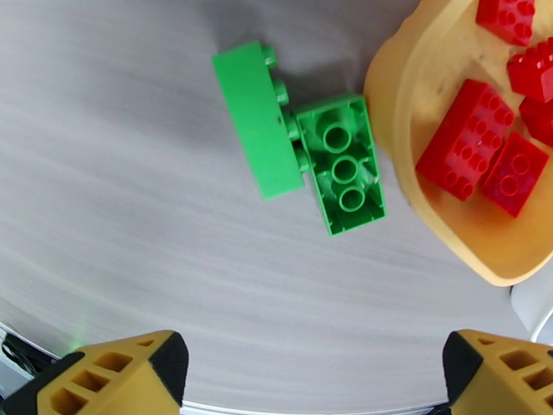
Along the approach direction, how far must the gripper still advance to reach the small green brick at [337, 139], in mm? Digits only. 80
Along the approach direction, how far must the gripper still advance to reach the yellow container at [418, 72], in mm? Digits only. 36
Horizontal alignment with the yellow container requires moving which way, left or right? right
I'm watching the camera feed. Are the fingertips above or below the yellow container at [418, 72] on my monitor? Below
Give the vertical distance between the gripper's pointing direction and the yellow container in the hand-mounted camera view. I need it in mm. 82 up
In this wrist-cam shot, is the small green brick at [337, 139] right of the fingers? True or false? True
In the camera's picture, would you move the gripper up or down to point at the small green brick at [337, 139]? up
